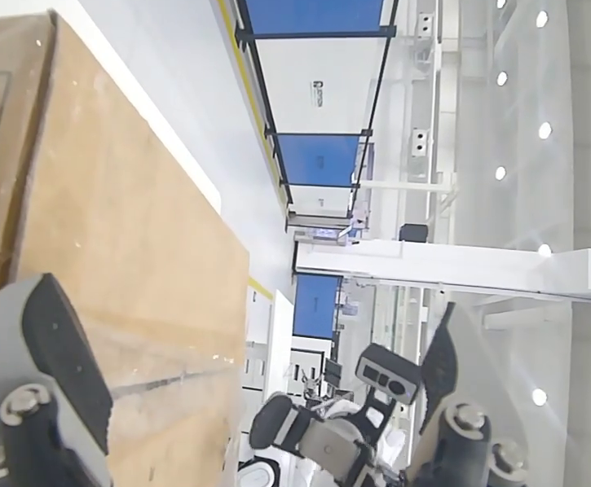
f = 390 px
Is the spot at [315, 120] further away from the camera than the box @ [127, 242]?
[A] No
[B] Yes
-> [B]
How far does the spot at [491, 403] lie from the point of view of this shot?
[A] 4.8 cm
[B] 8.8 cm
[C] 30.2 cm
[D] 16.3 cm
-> [B]
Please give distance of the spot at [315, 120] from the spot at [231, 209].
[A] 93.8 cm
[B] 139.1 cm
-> [B]
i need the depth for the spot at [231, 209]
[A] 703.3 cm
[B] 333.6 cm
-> [B]
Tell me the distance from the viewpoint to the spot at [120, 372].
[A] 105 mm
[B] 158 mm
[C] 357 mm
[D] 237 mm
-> [B]
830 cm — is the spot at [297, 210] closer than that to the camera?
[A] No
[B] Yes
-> [B]
